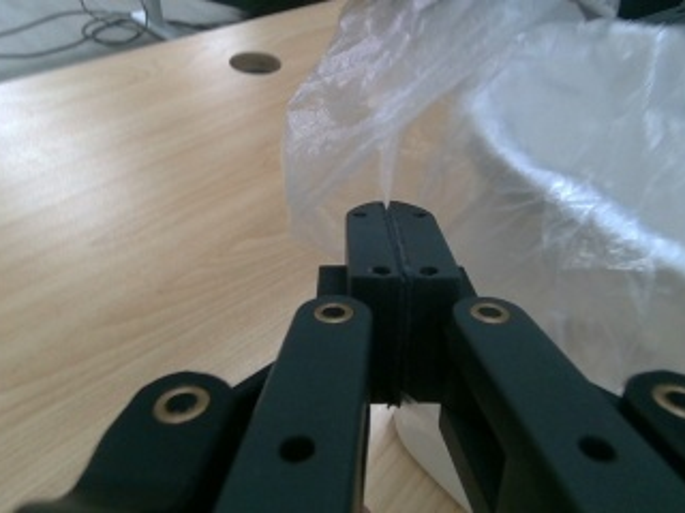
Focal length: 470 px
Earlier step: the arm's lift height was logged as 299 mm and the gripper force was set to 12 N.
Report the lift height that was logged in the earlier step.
299 mm

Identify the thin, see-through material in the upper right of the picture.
It is a clear plastic bag.

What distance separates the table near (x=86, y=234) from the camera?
27 cm

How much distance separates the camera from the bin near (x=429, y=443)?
19 cm

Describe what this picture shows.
A black robot gripper with closed jaws is next to a white container lined with a clear plastic bag on a light wood-grain table.

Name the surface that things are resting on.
They are on a light wood-grain tabletop.

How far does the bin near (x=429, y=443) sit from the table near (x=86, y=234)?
22 cm

